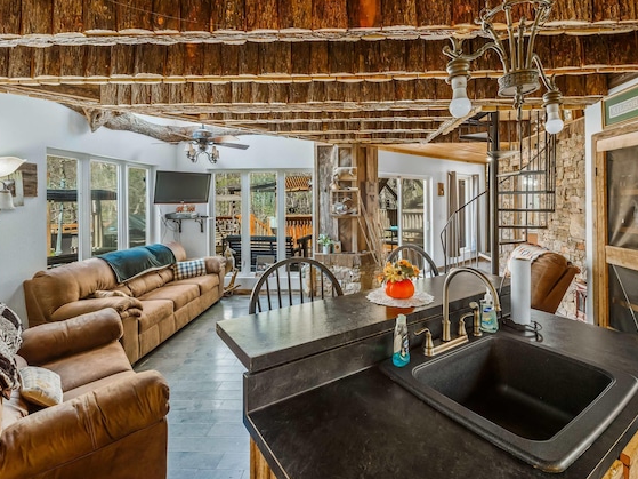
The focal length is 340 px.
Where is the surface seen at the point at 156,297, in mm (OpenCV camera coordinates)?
(-2010, 722, 4194)

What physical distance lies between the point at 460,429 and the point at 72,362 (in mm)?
2626

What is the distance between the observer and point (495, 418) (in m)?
1.41

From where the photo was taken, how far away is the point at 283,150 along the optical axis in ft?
20.0

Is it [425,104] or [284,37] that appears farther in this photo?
[425,104]

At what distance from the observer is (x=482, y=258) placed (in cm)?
814

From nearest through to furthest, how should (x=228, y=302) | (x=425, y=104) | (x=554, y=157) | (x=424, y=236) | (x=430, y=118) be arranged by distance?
1. (x=425, y=104)
2. (x=430, y=118)
3. (x=554, y=157)
4. (x=228, y=302)
5. (x=424, y=236)

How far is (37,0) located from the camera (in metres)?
1.57

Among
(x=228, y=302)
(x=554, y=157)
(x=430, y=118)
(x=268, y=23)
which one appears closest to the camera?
(x=268, y=23)

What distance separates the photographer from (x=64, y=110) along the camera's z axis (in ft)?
12.8

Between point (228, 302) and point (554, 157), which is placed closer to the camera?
point (554, 157)

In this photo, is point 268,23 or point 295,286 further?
point 295,286

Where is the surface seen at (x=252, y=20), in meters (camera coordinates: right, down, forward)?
(-0.30, -1.00, 1.53)

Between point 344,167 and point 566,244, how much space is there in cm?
315

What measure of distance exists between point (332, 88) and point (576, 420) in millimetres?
2515

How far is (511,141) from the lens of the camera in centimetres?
515

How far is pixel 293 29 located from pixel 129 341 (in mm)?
3080

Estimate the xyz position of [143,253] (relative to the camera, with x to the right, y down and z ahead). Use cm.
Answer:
(-247, 19, 475)

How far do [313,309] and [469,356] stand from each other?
2.32 ft

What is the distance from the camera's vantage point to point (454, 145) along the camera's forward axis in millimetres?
6019

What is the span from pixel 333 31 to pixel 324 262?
4.06 meters

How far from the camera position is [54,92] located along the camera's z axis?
2684 mm

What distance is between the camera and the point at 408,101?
2672mm
